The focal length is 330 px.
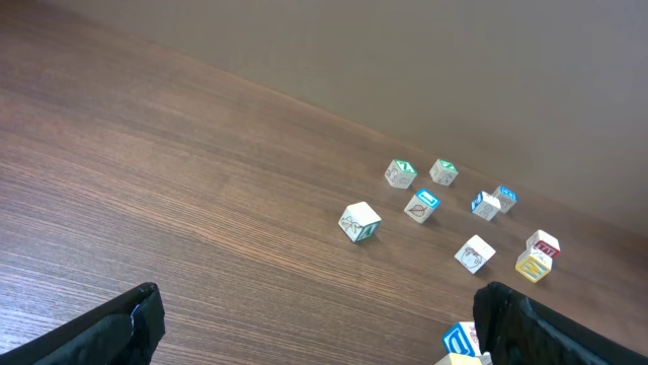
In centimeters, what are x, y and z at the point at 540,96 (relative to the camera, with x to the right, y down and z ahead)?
(37.8, -15.2, 57.2)

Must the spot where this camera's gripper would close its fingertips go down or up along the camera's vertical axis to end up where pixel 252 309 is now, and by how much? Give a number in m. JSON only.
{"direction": "down", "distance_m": 0.067}

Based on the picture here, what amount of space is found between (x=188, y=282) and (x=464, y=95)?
534 millimetres

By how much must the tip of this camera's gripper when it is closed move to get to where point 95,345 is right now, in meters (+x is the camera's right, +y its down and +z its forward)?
(-0.047, 0.000, -0.027)

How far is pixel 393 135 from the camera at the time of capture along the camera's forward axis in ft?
2.088

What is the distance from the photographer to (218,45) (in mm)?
567

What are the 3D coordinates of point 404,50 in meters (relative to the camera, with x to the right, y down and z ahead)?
(0.133, -0.223, 0.548)

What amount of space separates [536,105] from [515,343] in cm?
62.6

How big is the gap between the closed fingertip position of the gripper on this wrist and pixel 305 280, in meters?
0.214

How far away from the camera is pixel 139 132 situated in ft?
1.231

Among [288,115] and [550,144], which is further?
[550,144]

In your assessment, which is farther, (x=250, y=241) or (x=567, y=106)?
(x=567, y=106)

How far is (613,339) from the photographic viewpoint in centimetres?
40.2

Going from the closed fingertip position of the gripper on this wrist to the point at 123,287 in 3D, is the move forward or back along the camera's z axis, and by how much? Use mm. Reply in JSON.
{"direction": "forward", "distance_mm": 142}

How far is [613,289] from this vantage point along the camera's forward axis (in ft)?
1.626

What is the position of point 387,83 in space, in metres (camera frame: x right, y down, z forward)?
(0.110, -0.177, 0.581)

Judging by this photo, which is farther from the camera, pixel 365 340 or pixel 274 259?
pixel 274 259

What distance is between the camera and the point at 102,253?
0.251m

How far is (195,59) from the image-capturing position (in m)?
0.582

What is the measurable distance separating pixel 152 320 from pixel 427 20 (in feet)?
1.846

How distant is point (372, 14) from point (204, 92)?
0.955 ft

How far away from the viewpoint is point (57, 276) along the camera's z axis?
22.7 centimetres

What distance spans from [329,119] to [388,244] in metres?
0.287

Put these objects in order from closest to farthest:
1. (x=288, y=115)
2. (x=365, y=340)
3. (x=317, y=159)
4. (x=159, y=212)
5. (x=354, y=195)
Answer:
1. (x=365, y=340)
2. (x=159, y=212)
3. (x=354, y=195)
4. (x=317, y=159)
5. (x=288, y=115)

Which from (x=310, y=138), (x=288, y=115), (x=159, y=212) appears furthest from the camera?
(x=288, y=115)

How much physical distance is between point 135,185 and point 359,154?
32.5cm

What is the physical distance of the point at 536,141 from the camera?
619 millimetres
